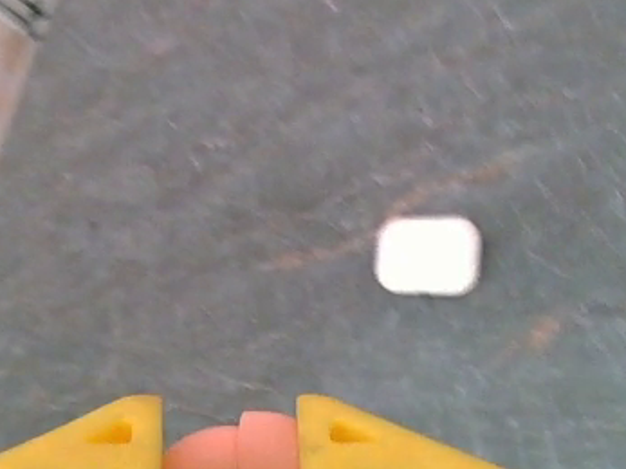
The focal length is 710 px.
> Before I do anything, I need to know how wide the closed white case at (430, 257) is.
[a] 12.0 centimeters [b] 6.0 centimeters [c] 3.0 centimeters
b
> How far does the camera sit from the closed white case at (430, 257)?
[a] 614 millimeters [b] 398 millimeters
b
